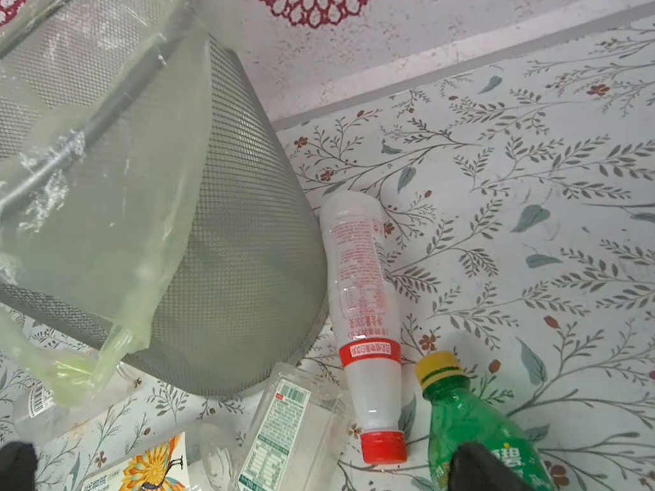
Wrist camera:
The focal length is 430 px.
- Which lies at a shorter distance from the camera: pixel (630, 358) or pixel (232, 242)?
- pixel (232, 242)
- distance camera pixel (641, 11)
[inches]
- roughly 19.2 inches
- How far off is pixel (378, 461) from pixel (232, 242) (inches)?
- roughly 6.8 inches
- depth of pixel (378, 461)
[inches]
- roughly 12.3 inches
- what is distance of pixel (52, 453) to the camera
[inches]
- roughly 16.8 inches
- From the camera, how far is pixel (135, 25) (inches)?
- roughly 13.1 inches
